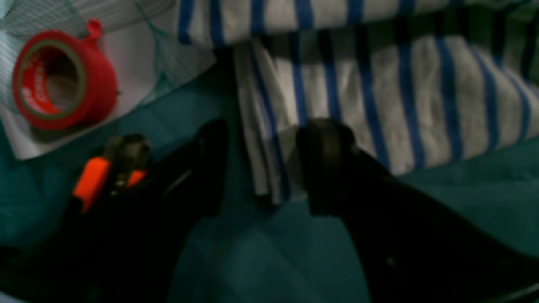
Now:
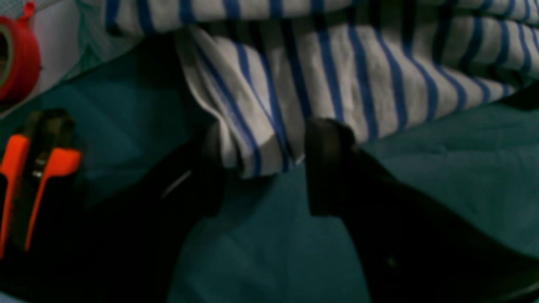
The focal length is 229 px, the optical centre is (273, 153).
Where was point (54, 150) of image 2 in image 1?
[133, 172]
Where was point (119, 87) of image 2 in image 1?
[190, 111]
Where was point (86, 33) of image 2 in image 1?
[161, 60]
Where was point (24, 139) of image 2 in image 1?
[105, 163]
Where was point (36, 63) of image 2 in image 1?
[113, 87]
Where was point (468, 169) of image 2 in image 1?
out of view
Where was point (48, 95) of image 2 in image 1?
[125, 119]
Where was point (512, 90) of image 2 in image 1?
out of view
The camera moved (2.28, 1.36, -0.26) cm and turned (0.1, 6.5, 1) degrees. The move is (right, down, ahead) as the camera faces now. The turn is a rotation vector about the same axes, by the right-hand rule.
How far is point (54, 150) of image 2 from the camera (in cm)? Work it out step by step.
Match in image 1: (133, 172)
Lens distortion: small
Corrected for the turn = (133, 172) rotated by (-0.1, -6.5, -1) degrees = (95, 177)
Disparity in x = 95 - 54 = 41 px
Pixels from centre = 95 - 273 = -178 px
Depth = (focal length × move right - pixels from centre × move ahead) / disparity = (229 × 2.28 - (-178) × (-0.26)) / 41 = (522.12 - 46.28) / 41 = 475.84 / 41 = 11.6 cm
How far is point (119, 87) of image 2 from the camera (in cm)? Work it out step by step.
Match in image 1: (190, 111)
Lens distortion: small
Corrected for the turn = (190, 111) rotated by (-0.1, -6.5, -1) degrees = (158, 111)
Disparity in x = 158 - 119 = 39 px
Pixels from centre = 158 - 273 = -115 px
Depth = (focal length × move right - pixels from centre × move ahead) / disparity = (229 × 2.28 - (-115) × (-0.26)) / 39 = (522.12 - 29.9) / 39 = 492.22 / 39 = 12.6 cm
